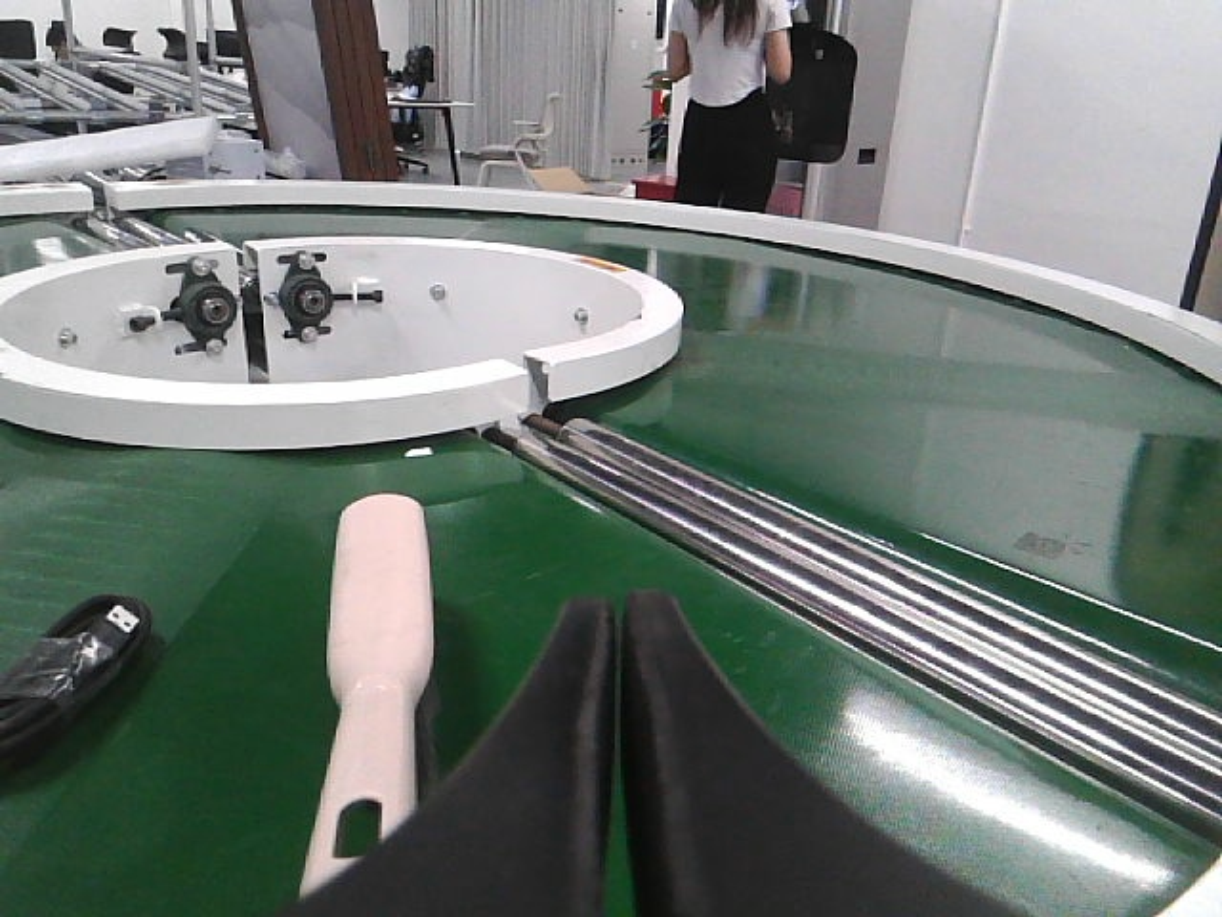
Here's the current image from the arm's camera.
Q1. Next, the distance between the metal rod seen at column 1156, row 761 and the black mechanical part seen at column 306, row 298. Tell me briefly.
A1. roughly 37.6 inches

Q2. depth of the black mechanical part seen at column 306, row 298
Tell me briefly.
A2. 42.8 inches from the camera.

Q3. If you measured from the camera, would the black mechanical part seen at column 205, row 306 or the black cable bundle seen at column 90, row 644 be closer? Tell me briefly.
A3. the black cable bundle

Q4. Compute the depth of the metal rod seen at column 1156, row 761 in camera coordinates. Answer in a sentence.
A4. Its depth is about 14.5 inches.

